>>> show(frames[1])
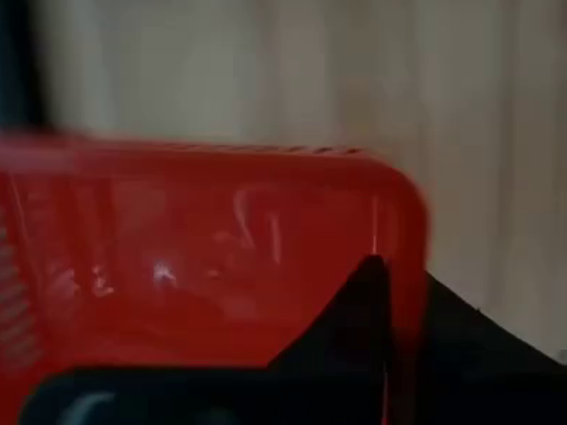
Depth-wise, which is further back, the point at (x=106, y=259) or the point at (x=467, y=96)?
the point at (x=106, y=259)
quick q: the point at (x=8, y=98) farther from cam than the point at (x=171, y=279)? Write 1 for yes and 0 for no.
1
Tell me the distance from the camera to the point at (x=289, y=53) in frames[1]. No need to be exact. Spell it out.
one hundred eighty-four millimetres
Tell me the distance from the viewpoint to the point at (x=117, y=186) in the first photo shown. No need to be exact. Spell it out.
one hundred ninety-seven millimetres
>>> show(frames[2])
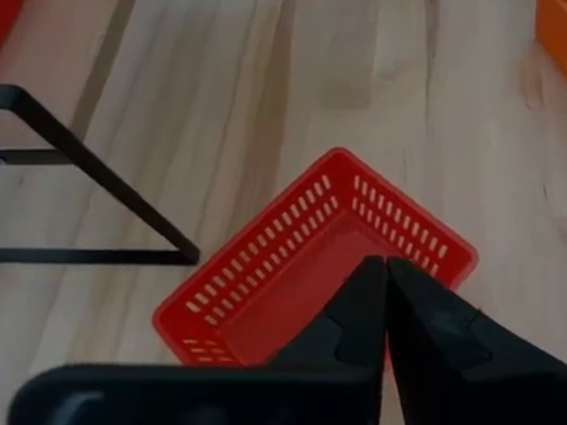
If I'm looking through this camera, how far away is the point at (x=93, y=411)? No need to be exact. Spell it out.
thirty-six millimetres
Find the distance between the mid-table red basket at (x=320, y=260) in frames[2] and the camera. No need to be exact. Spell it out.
three hundred sixteen millimetres
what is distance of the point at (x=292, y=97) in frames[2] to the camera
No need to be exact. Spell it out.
three hundred eighty-six millimetres
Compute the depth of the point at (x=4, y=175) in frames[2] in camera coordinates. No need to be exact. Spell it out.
four hundred ten millimetres
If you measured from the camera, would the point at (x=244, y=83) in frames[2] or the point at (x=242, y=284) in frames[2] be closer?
the point at (x=242, y=284) in frames[2]
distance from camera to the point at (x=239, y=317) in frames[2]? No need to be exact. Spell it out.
three hundred eleven millimetres
